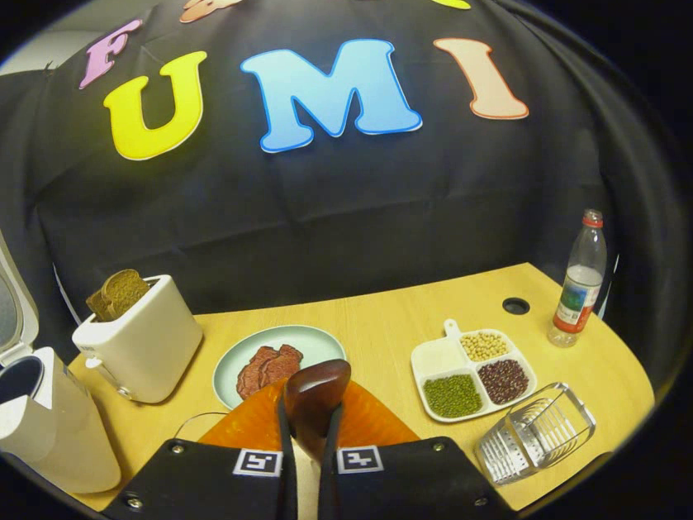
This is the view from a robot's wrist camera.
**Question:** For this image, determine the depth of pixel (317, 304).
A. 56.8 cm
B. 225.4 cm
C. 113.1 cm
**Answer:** A.

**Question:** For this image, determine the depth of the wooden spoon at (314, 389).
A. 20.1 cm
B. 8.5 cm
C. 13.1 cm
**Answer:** B.

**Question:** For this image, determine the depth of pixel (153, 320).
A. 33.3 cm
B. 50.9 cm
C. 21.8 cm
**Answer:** A.

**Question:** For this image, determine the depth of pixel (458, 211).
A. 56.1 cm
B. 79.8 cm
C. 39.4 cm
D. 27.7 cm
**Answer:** A.

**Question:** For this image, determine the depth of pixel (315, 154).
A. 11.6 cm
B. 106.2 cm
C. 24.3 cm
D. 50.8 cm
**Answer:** D.

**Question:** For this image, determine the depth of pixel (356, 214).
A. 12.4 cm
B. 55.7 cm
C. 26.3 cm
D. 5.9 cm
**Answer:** B.

